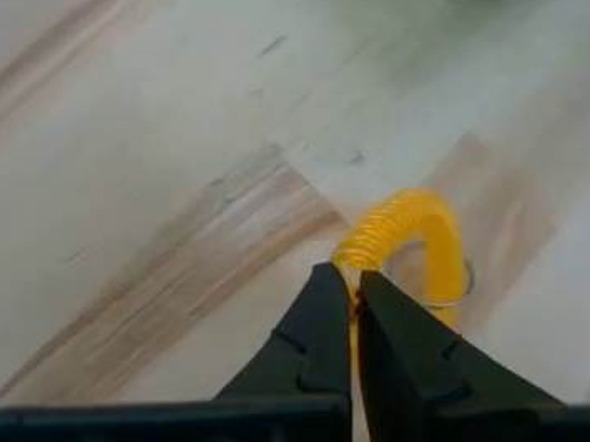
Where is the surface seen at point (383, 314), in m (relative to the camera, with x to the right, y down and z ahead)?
(0.014, 0.015, 0.084)

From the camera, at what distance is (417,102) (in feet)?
0.522

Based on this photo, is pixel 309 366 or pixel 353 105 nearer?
pixel 309 366

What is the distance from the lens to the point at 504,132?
16.5 cm

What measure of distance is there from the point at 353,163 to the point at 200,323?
0.061m

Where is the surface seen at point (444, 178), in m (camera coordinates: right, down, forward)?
(0.045, -0.013, 0.161)

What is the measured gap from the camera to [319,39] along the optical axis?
0.153 metres

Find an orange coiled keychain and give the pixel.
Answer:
[404, 235]

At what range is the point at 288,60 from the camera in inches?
5.93

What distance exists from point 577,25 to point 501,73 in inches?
1.36

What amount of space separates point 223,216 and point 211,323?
29 mm

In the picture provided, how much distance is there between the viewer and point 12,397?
13.5 centimetres

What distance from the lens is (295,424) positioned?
3.6 cm

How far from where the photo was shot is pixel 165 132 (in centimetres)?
14.3

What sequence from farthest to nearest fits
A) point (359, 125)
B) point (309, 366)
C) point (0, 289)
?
point (359, 125)
point (0, 289)
point (309, 366)

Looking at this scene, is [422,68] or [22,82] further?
[422,68]

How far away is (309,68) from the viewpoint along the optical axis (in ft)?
0.498

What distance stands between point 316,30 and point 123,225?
7.6cm
